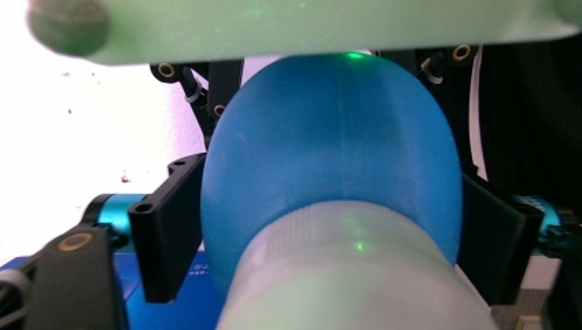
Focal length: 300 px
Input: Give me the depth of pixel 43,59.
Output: approx. 9.9 inches
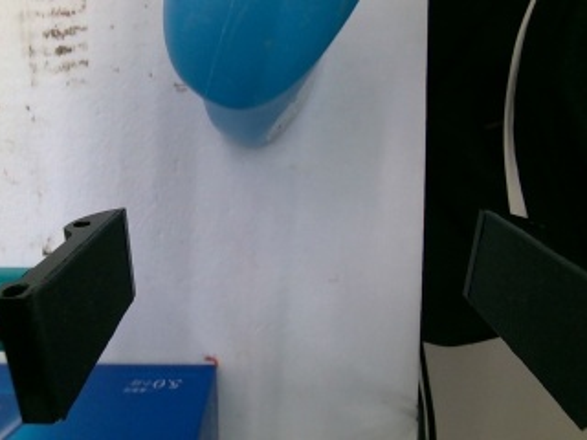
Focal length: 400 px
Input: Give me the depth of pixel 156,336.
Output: approx. 10.6 inches
